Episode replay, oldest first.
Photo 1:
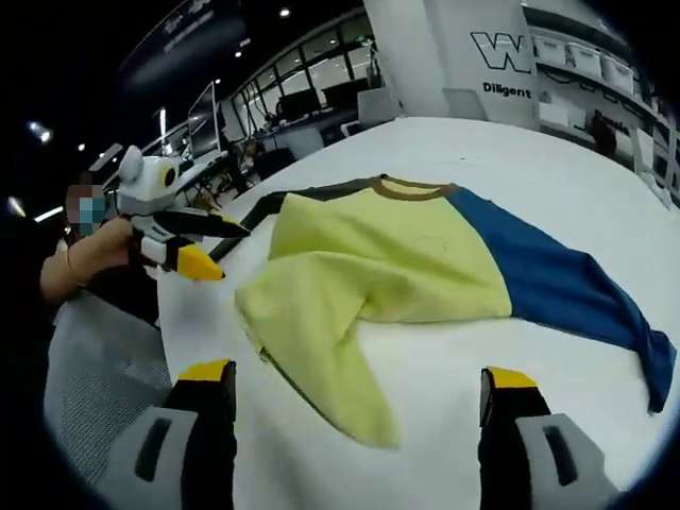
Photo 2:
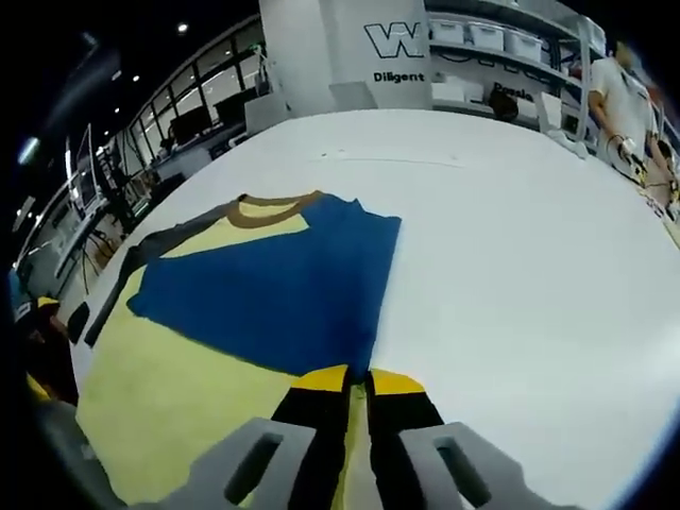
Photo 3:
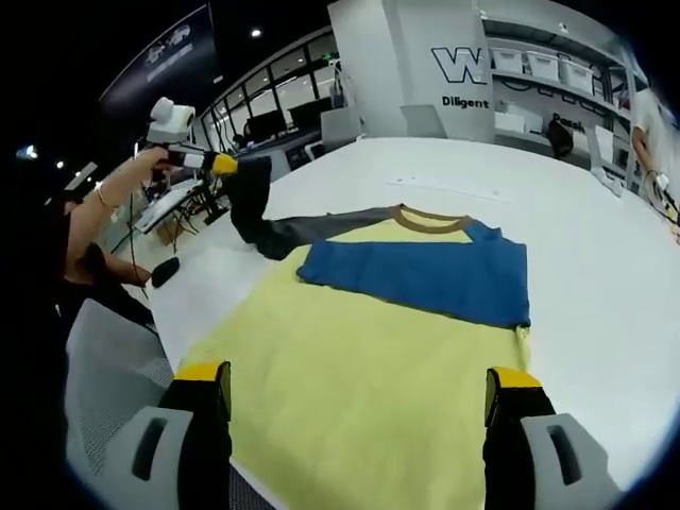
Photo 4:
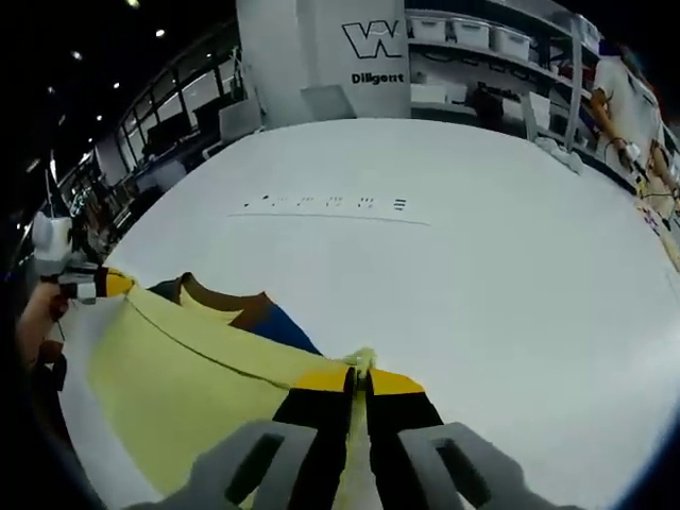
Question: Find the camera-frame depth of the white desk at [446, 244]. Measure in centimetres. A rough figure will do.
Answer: 22 cm

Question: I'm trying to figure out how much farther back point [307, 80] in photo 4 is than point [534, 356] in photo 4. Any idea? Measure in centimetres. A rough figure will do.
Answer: 149 cm

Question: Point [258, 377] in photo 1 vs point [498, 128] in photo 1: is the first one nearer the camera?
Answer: Yes

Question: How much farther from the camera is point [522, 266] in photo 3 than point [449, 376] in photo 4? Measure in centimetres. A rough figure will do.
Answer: 10 cm

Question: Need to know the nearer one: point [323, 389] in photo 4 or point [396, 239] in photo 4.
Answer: Point [323, 389] in photo 4

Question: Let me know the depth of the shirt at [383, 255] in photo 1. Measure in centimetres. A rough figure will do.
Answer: 21 cm

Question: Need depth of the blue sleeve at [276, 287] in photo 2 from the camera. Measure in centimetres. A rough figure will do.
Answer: 16 cm

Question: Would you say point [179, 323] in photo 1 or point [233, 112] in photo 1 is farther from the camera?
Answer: Point [233, 112] in photo 1

